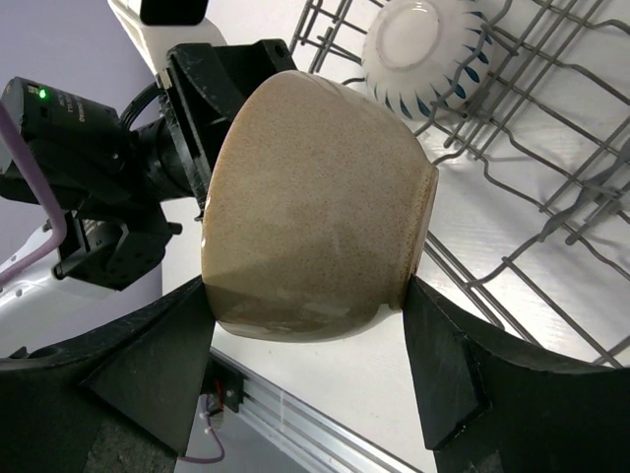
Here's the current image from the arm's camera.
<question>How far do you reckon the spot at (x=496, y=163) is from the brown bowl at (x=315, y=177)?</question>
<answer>Best guess: 25.5 cm.</answer>
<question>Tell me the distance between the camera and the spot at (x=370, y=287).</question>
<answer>The camera is 13.3 cm from the spot at (x=370, y=287).</answer>
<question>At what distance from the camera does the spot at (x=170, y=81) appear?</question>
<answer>That's 19.2 cm.</answer>
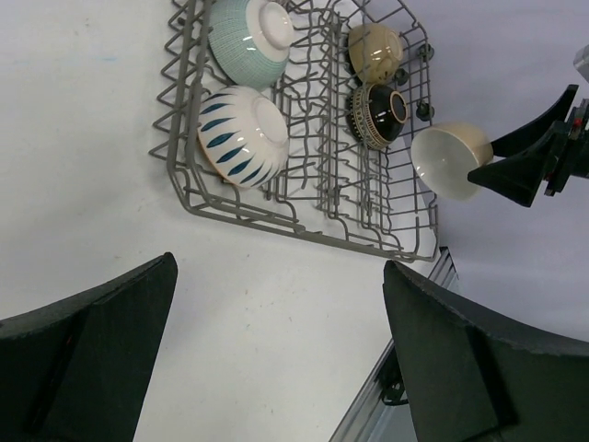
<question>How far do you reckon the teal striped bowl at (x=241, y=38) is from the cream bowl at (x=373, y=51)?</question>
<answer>Best guess: 28.3 cm.</answer>
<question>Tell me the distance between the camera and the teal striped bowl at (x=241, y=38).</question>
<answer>The camera is 38.6 cm from the teal striped bowl at (x=241, y=38).</answer>
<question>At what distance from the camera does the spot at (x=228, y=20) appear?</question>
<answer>That's 38.3 cm.</answer>
